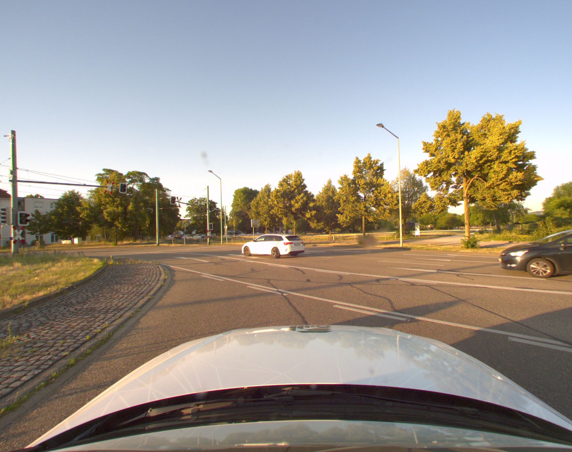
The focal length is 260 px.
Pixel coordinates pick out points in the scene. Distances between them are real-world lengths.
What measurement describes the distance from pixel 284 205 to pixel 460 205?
737 inches

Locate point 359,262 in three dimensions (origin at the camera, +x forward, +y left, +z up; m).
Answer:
(12.15, -3.60, -1.76)

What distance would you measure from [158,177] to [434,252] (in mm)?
52359

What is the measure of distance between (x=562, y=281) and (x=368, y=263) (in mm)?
6536

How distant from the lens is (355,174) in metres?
25.2

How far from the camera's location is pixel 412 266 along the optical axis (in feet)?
34.9

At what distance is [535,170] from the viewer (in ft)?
52.9

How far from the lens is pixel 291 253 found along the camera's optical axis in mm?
14697

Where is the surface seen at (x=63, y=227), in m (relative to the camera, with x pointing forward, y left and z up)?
(49.40, 39.40, -0.37)

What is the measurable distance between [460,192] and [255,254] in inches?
643

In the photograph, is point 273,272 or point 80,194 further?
point 80,194

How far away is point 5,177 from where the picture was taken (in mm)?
23182

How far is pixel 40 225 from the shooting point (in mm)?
41377

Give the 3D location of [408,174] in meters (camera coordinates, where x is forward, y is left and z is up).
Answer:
(31.00, -15.41, 6.31)

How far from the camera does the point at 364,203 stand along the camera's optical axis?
25026 mm

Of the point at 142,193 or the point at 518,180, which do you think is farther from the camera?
the point at 142,193

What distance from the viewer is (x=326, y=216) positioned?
3846 cm

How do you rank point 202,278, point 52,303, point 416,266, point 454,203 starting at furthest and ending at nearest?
point 454,203, point 416,266, point 202,278, point 52,303

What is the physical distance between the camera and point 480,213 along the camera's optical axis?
43.2 m

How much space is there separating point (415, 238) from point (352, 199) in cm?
1167

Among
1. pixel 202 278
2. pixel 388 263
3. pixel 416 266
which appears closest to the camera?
pixel 202 278

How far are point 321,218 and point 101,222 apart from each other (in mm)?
33890

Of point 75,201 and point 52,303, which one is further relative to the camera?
point 75,201
